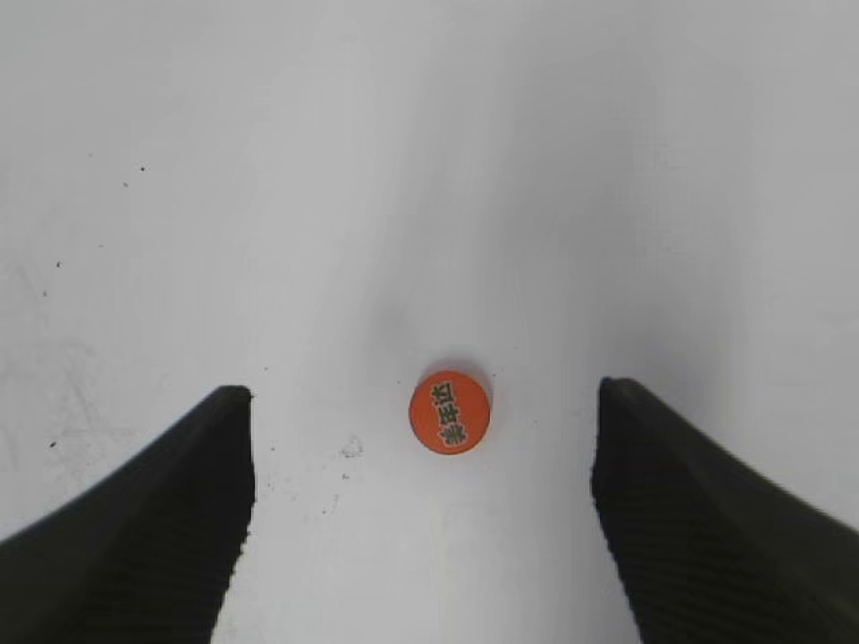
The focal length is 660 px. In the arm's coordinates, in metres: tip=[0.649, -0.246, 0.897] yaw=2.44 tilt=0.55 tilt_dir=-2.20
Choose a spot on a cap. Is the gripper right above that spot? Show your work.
Cap: at (450, 413)
Where the gripper would land: (434, 409)
Offset right in the picture ≈ 0.005 m
Offset up in the picture ≈ -0.001 m
Picture right, in the arm's axes = (cos(yaw), sin(yaw)) = (cos(2.44), sin(2.44)) = (-0.764, 0.645)
Picture up, in the arm's axes = (-sin(yaw), cos(yaw)) = (-0.645, -0.764)
Move = offset right · picture right + offset up · picture up = 0.005 · (-0.764, 0.645) + (-0.001) · (-0.645, -0.764) = (-0.003, 0.004) m
Goal = tip + move = (0.649, -0.246) + (-0.003, 0.004) = (0.646, -0.242) m
Distance to move = √((-0.003)² + 0.004²) = 0.005 m
Lined up (within 0.02 m)? 0.005 < 0.02, so yes
